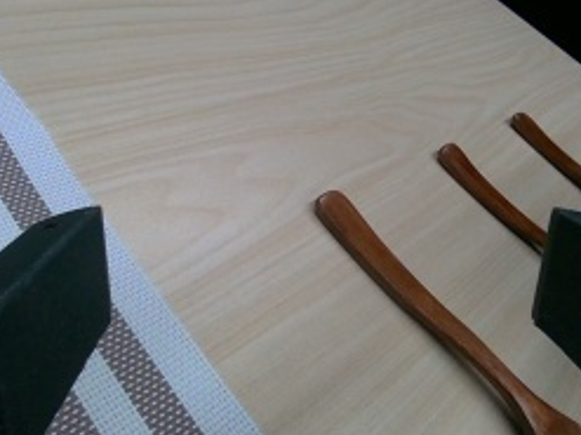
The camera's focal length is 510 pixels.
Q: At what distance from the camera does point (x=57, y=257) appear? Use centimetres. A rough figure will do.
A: Approximately 7 centimeters.
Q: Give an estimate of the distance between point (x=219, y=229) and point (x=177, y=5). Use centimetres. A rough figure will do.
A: Approximately 16 centimeters.
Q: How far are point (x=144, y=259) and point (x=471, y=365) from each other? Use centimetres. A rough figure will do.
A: Approximately 13 centimeters.
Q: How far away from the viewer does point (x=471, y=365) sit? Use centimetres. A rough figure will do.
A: Approximately 20 centimeters.
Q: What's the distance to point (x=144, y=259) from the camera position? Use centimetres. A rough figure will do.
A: Approximately 17 centimeters.
